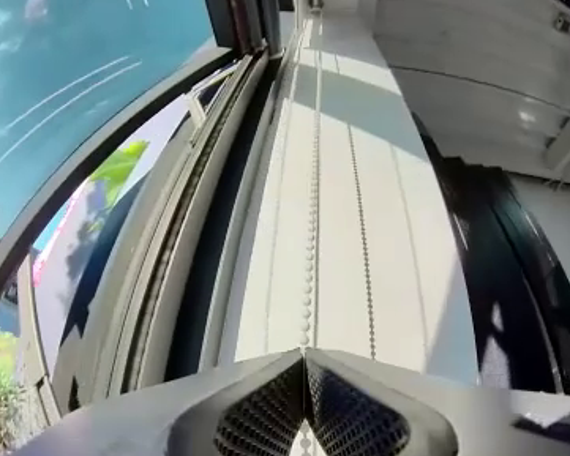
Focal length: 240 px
**Question:** Depth to the spot at (225, 79), please. Measure in centimetres.
**Answer:** 40.2

**Question:** From where this photo was taken, how far away is the spot at (272, 289) in centimetres?
**Answer:** 23.4

**Question:** Along the viewing direction, how far away is the spot at (384, 259) in centimetres?
**Answer:** 24.0

**Question:** What is the depth value of the spot at (348, 164) in centimetres?
**Answer:** 31.8

**Question:** the depth at the spot at (179, 313) in centimetres?
**Answer:** 19.2

**Question:** camera to the spot at (250, 300) longer than camera to the spot at (496, 179)?
**Answer:** No

**Question:** dist the spot at (272, 289) to the spot at (250, 300) in centimetres?
**Answer:** 2.5

